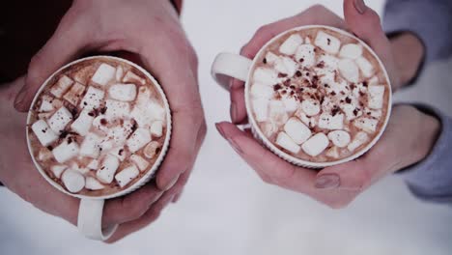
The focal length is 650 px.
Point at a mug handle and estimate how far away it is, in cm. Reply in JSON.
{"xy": [230, 68], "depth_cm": 44.3}
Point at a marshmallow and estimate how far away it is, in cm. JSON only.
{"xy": [107, 169], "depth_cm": 42.8}
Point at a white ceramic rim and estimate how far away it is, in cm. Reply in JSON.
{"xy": [287, 155], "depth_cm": 43.3}
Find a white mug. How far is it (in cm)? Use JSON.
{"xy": [96, 203], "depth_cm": 42.5}
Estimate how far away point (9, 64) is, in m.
0.569
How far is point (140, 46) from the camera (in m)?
0.479
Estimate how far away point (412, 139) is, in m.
0.495
